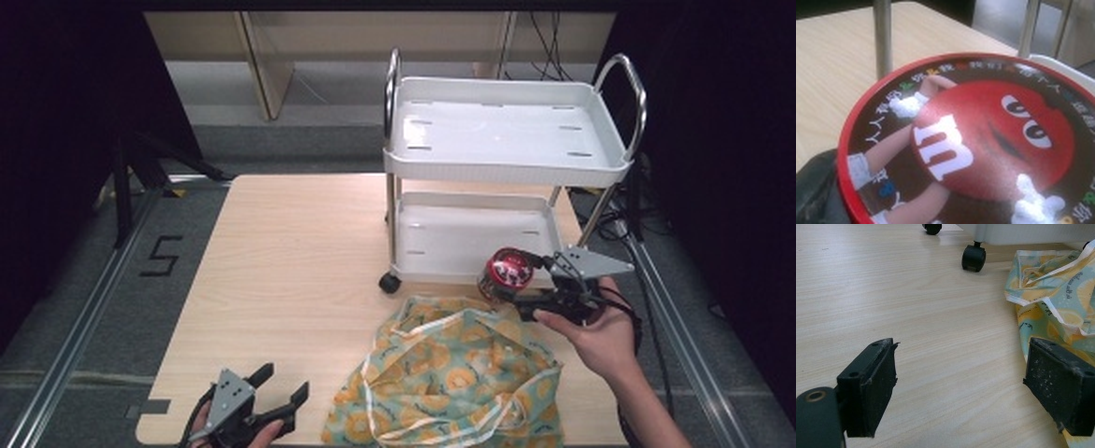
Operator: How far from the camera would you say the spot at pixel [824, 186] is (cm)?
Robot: About 7.6 cm.
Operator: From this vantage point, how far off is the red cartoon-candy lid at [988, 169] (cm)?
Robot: About 7.7 cm.
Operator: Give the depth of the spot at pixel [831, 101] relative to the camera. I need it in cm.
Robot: About 42.3 cm.
